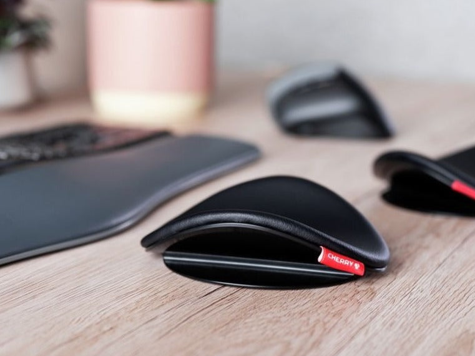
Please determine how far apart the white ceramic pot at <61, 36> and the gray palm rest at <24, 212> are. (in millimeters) 568 mm.
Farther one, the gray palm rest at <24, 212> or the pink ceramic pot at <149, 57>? The pink ceramic pot.
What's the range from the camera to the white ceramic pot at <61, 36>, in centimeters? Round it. 140 cm.
